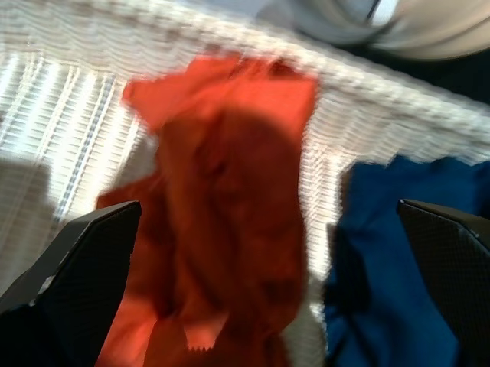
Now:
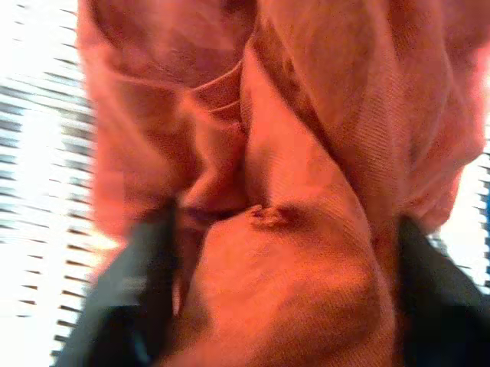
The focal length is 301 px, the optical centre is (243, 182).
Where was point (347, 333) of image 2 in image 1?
out of view
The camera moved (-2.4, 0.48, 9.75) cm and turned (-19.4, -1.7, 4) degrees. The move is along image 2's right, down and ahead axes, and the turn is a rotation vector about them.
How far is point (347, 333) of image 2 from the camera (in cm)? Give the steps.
Same point in image 1: out of view, so can't triangulate
Estimated depth ~ 7.7 cm
